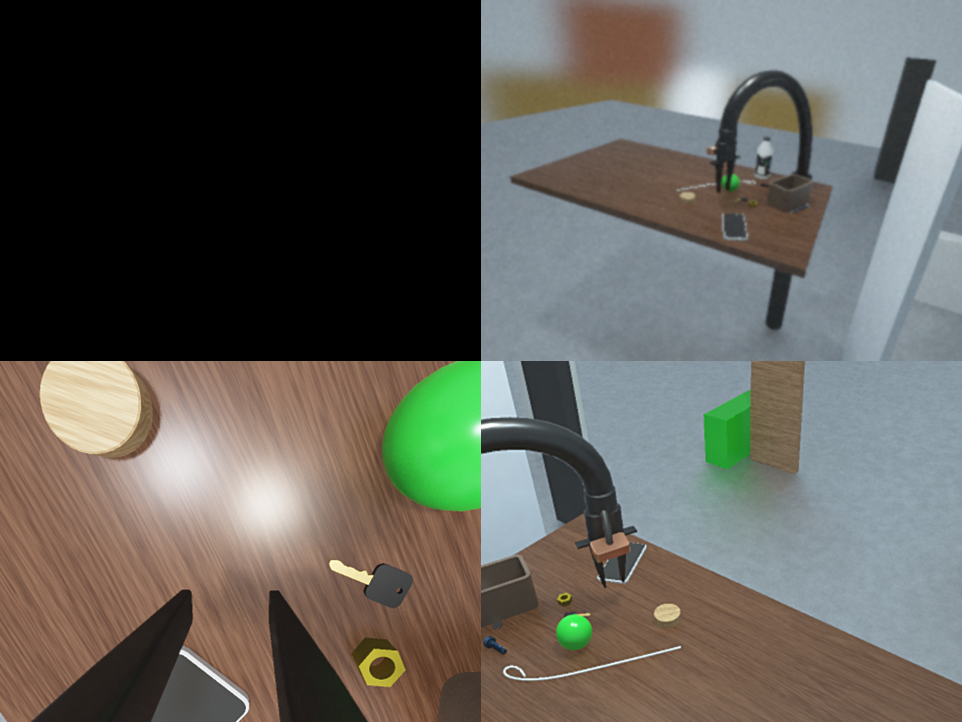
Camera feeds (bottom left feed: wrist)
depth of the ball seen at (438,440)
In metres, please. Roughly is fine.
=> 0.11 metres
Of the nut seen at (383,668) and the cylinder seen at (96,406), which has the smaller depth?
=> the cylinder
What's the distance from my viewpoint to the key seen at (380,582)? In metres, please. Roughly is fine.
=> 0.17 metres
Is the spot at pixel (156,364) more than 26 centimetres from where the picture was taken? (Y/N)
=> N
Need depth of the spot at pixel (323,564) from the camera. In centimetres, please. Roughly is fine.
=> 18 centimetres
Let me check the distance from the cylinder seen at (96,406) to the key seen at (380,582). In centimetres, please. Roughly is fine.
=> 19 centimetres
